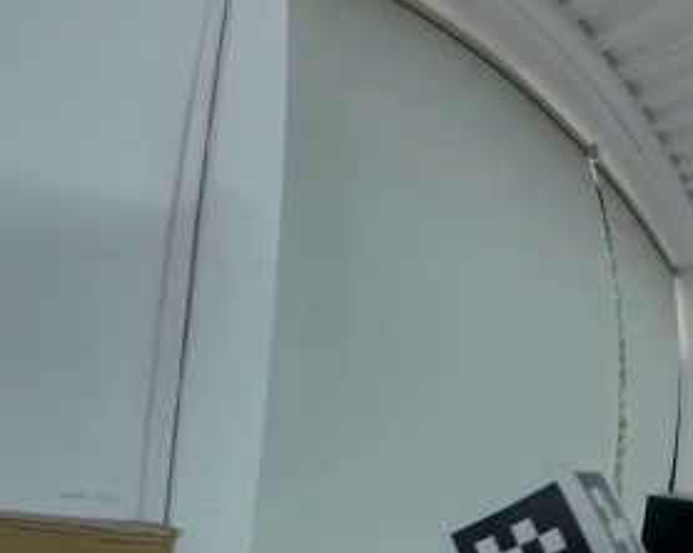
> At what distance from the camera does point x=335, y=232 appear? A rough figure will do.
78 cm
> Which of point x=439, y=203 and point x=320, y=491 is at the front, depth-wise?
point x=320, y=491
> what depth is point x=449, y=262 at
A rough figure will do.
97 cm
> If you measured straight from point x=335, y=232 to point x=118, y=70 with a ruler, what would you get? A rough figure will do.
46 cm
